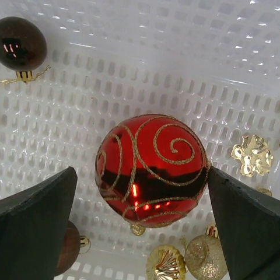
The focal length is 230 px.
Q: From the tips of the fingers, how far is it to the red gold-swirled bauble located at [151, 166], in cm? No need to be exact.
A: 3
